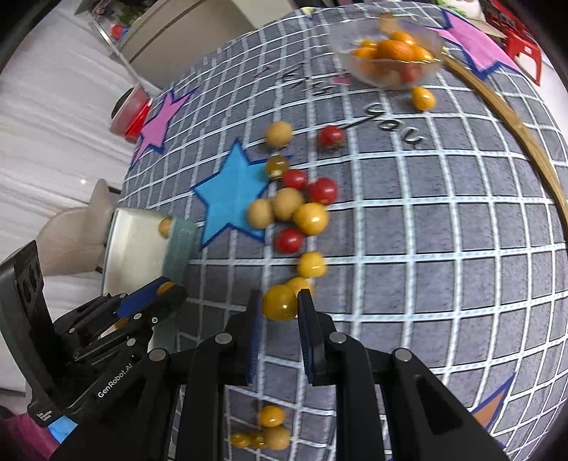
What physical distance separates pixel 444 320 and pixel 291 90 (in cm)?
27.5

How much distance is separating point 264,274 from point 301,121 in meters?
0.157

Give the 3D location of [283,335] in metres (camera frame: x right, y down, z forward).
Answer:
(0.004, 0.077, 0.168)

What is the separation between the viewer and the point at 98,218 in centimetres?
81.3

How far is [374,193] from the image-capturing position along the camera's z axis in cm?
15.5

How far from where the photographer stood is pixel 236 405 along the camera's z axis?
174 mm

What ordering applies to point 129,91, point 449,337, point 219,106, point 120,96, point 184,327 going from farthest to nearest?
1. point 120,96
2. point 129,91
3. point 219,106
4. point 184,327
5. point 449,337

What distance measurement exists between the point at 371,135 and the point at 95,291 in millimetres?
1834

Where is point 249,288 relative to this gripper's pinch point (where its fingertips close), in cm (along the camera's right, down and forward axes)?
(-2.8, 0.5, 6.2)

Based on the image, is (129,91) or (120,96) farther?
(120,96)

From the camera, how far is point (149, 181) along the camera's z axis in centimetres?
32.0

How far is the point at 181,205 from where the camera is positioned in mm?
260

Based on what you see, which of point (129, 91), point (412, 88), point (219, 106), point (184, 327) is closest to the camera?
point (412, 88)

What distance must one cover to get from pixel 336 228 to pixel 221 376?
13.4cm

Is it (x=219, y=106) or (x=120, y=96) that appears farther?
(x=120, y=96)

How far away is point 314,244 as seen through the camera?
0.562 ft

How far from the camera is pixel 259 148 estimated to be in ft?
0.713

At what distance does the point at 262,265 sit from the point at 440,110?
0.226 meters

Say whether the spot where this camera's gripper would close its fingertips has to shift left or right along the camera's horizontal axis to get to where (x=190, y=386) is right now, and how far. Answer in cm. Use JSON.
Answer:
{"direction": "left", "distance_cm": 2.8}

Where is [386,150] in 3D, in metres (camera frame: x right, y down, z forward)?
(0.090, -0.076, 0.155)

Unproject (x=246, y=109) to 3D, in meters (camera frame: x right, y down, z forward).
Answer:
(-0.041, -0.171, 0.241)

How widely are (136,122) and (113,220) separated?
1354mm

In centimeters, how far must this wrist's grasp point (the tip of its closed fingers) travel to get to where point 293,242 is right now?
5.2

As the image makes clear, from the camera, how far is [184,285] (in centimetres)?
23.1

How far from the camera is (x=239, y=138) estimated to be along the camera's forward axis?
0.235 metres

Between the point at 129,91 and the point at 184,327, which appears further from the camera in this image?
the point at 129,91

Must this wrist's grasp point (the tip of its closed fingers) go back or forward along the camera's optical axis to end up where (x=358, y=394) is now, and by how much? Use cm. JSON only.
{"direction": "back", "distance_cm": 8.0}
